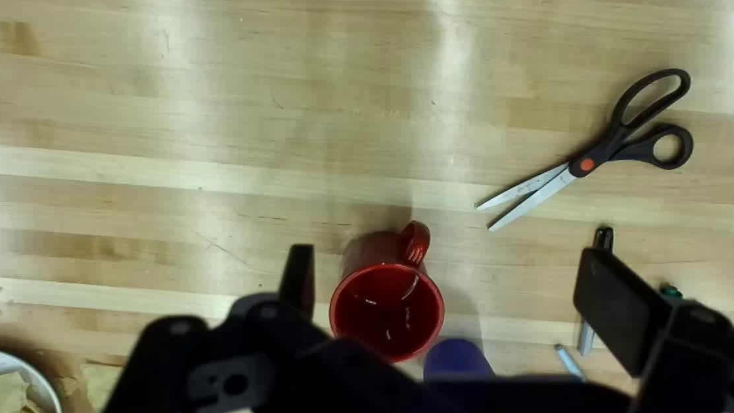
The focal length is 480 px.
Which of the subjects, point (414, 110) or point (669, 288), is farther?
point (669, 288)

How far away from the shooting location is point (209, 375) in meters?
0.106

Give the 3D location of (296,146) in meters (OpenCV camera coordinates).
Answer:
(-0.062, -0.053, 0.422)

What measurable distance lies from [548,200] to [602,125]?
77 mm

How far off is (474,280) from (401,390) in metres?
0.395

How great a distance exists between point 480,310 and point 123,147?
0.363 meters

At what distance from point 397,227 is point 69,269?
12.47 inches

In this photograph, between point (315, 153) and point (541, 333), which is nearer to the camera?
point (315, 153)

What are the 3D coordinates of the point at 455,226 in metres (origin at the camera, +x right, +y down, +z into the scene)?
(0.082, 0.019, 0.446)

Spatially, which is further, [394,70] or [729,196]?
[729,196]

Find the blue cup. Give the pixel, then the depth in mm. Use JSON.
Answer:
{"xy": [458, 358], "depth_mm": 448}

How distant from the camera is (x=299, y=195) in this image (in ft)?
1.431

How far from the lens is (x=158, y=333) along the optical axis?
0.102m

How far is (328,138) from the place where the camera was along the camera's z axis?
42.0 cm

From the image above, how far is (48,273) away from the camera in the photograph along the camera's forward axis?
0.459m

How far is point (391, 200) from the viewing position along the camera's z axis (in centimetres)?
43.8

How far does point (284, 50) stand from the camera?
397 mm

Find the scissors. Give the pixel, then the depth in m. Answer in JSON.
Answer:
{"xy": [585, 162], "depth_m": 0.413}

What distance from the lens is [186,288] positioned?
1.525 ft

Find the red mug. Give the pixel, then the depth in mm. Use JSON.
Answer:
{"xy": [386, 310], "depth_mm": 446}
